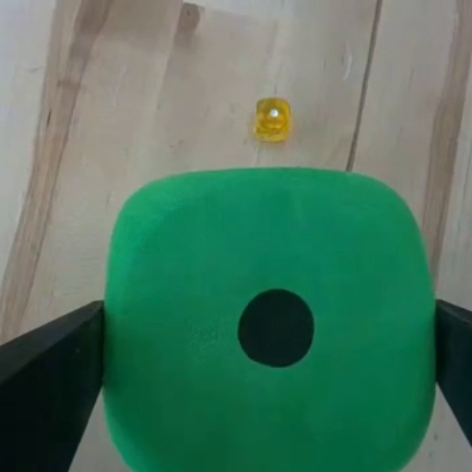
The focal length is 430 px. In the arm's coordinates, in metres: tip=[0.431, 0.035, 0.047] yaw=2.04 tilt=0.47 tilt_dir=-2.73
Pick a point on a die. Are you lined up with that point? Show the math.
Die: at (268, 328)
Going straight down, the gripper lands at: (270, 315)
Offset right in the image: about -0.002 m
Offset up in the image: about -0.002 m
Image right, in the arm's axes = (cos(yaw), sin(yaw)) = (cos(2.04), sin(2.04)) = (-0.452, 0.892)
Image up, in the arm's axes = (-sin(yaw), cos(yaw)) = (-0.892, -0.452)
Move = offset right * image right + offset up * image up = -0.002 * (-0.452, 0.892) + (-0.002) * (-0.892, -0.452) = (0.003, -0.001) m
Goal = tip + move = (0.431, 0.035) + (0.003, -0.001) = (0.434, 0.034) m
Distance to move = sqrt(0.003^2 + (-0.001)^2) = 0.003 m
Lined up (within 0.02 m)? 0.003 < 0.02, so yes
